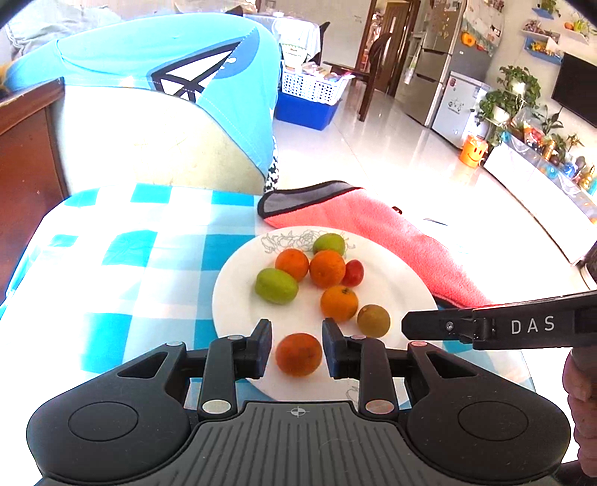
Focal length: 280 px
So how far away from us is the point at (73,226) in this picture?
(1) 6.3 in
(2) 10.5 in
2
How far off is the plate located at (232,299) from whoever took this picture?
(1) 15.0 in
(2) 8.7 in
2
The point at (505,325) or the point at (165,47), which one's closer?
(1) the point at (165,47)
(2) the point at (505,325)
2
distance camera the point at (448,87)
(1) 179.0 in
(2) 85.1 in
2
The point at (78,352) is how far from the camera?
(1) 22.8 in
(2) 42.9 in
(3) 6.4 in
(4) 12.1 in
3
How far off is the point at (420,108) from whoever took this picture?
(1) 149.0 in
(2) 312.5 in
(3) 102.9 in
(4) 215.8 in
3
